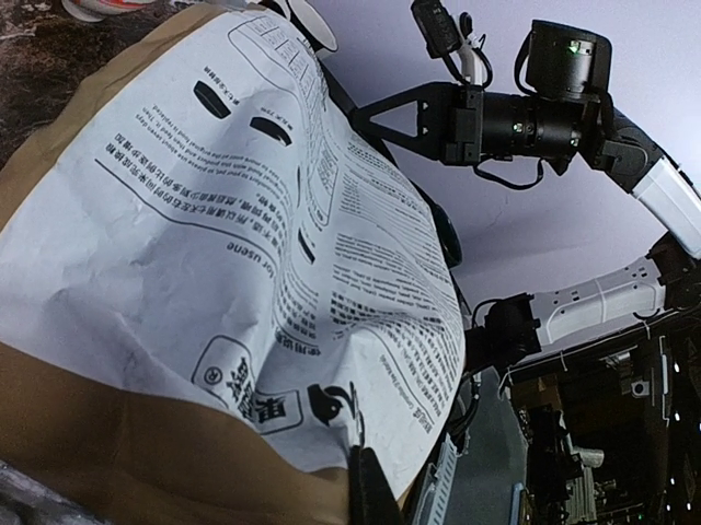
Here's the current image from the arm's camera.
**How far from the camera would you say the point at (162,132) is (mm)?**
133 mm.

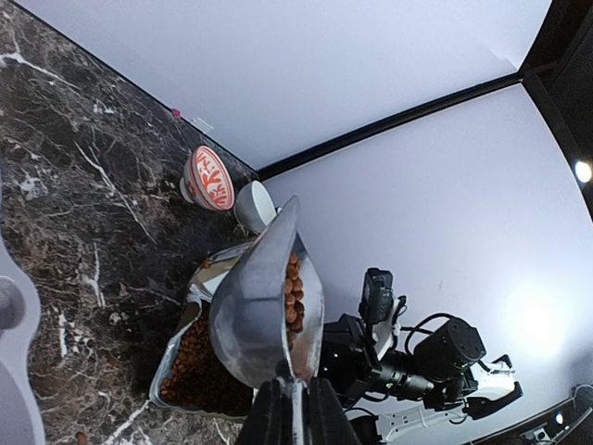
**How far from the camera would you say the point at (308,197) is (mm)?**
981 mm.

